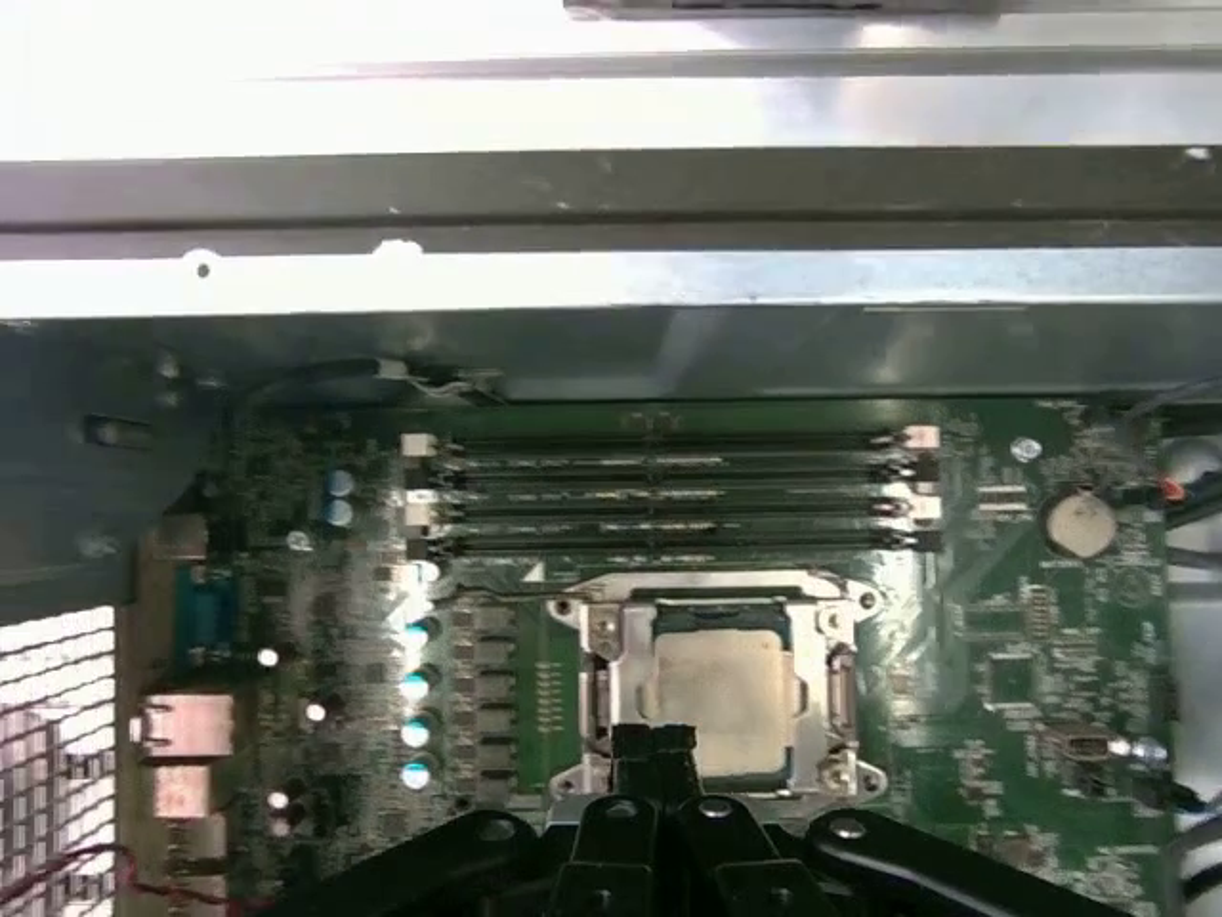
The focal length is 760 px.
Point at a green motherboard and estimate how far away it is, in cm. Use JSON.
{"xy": [478, 587], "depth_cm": 23.4}
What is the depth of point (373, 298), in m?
0.09
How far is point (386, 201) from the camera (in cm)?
8.8
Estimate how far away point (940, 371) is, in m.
0.20
